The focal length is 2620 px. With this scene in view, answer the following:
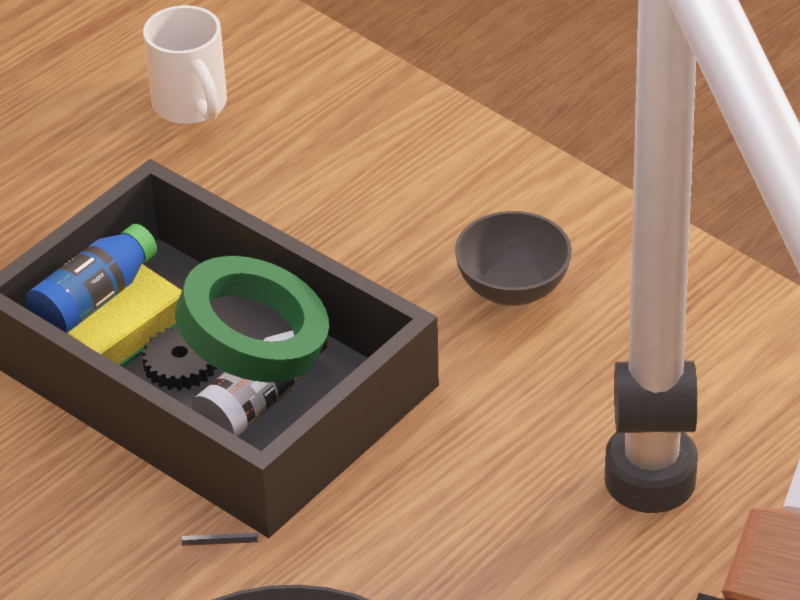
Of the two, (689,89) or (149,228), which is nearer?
(689,89)

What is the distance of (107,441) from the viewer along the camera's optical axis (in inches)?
78.92

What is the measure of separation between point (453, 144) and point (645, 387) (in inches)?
17.44

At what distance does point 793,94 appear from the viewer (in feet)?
11.119

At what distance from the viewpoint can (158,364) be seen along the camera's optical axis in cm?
204.0

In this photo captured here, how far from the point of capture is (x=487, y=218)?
212.0cm

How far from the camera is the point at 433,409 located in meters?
2.021

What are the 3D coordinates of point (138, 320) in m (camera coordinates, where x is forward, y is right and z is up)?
(2.048, -0.205, -0.016)

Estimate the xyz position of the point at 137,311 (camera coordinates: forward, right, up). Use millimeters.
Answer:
(2055, -206, -9)

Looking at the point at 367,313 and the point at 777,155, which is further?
the point at 367,313

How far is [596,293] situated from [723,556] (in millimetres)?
290

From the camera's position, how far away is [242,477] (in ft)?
6.244

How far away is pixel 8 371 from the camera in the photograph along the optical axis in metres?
2.054

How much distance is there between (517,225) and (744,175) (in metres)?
1.200

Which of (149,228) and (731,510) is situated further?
(149,228)

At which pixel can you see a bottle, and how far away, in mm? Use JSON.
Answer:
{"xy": [91, 278], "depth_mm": 2026}

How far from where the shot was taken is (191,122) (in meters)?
2.275

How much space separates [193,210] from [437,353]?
0.243 m
